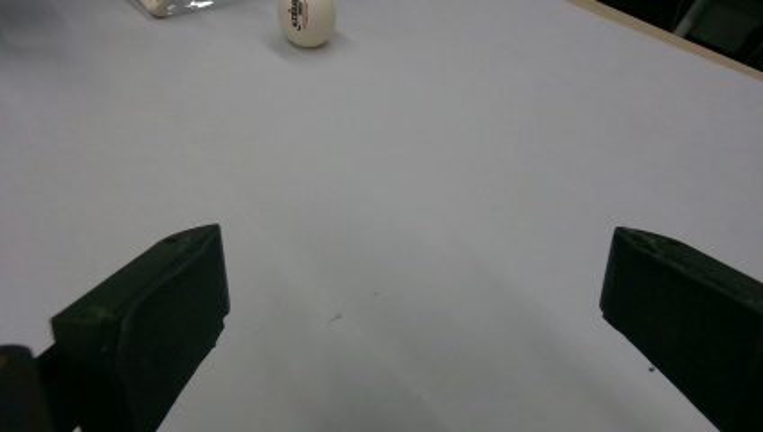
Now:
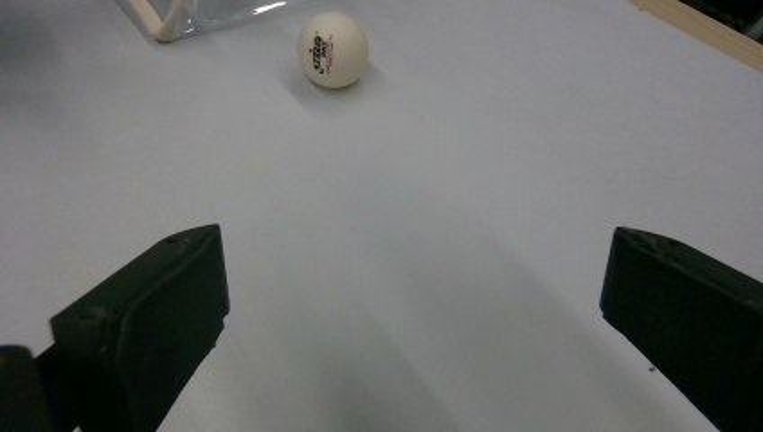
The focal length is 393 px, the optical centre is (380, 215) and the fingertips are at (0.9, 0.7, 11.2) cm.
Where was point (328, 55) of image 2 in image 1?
[304, 13]
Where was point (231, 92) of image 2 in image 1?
[221, 50]
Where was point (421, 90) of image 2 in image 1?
[382, 49]
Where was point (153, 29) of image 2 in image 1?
[149, 6]
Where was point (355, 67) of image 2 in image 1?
[326, 27]
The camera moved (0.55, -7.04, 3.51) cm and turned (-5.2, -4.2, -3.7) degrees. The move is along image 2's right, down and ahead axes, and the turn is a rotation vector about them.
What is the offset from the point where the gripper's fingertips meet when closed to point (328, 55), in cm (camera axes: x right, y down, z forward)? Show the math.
Match in image 1: (304, 13)
Lens distortion: small
Without the rotation = (304, 13) rotated by (5.2, 4.2, 3.7) degrees = (345, -36)
Parallax in y = -36 - 55 = -91 px
Pixels from centre = -36 - 215 = -251 px
Depth = (focal length · move down - pixels from centre · move ahead) / parallax = (393 · (-7.04) - (-251) · 3.51) / (-91) = (-2766.72 - (-881.01)) / (-91) = -1885.71 / (-91) = 20.7 cm
Right of the camera = (x - centre x) · depth / focal length = (328 - 380) · 20.7 / 393 = -2.7 cm
Down from the camera = (y - centre y) · depth / focal length = (55 - 215) · 20.7 / 393 = -8.4 cm
Offset = (right, down, depth) - fingertips = (-2.7, -8.4, 20.7) - (0.9, 0.7, 11.2) = (-3.6, -9.1, 9.5) cm
If I closed now, would that point be between the fingertips? no
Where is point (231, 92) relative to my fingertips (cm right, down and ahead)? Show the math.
Match in image 1: (221, 50)
Lens distortion: small
Without the rotation = (221, 50) rotated by (5.2, 4.2, 3.7) degrees = (260, 2)
Parallax in y = 2 - 92 = -90 px
Pixels from centre = 2 - 215 = -213 px
Depth = (focal length · move down - pixels from centre · move ahead) / parallax = (393 · (-7.04) - (-213) · 3.51) / (-90) = (-2766.72 - (-747.63)) / (-90) = -2019.09 / (-90) = 22.4 cm
Right of the camera = (x - centre x) · depth / focal length = (231 - 380) · 22.4 / 393 = -8.5 cm
Down from the camera = (y - centre y) · depth / focal length = (92 - 215) · 22.4 / 393 = -7.0 cm
Offset = (right, down, depth) - fingertips = (-8.5, -7.0, 22.4) - (0.9, 0.7, 11.2) = (-9.4, -7.7, 11.2) cm
If I closed now, would that point be between the fingertips? no
